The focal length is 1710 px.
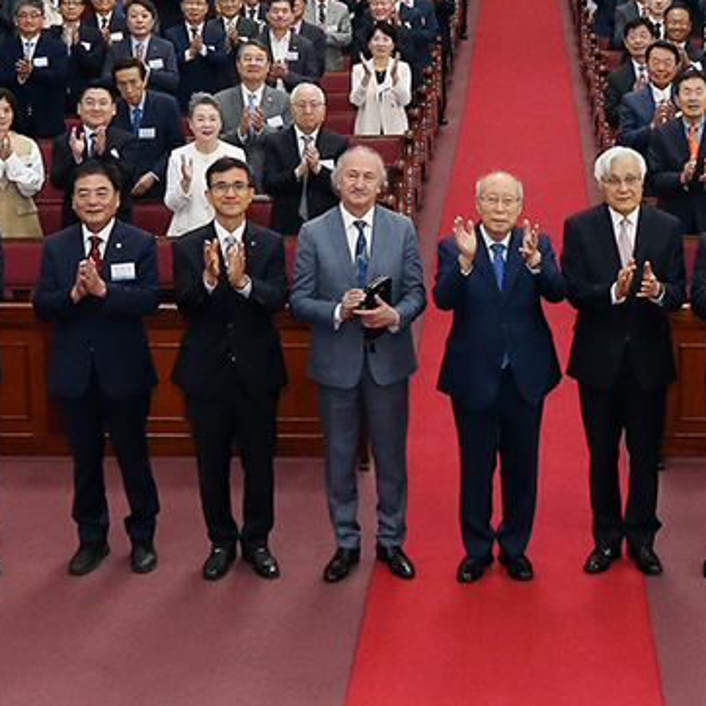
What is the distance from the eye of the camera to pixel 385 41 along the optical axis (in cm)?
1003

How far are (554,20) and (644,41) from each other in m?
10.3

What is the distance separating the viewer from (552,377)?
5968 mm

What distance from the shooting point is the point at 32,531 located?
684 centimetres

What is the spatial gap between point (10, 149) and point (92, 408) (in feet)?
7.59

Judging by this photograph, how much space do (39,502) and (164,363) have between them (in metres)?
0.79

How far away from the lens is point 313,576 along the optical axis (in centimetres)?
632

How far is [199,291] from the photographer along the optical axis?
19.8ft

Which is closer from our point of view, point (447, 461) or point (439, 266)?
point (439, 266)

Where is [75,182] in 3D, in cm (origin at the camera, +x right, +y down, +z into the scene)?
(-97, -61, 614)

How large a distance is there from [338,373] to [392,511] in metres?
0.58

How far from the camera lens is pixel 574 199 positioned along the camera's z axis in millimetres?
11099

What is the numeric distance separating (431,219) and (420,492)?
13.7ft

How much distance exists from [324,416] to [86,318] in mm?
899

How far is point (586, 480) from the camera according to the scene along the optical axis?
23.4ft

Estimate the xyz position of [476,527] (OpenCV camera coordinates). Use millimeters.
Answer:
(442, 614, 6137)

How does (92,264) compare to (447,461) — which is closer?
(92,264)

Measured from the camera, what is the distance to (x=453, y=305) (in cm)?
589

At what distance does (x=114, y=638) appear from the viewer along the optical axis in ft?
19.4

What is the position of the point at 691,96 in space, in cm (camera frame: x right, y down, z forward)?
(151, -114, 748)
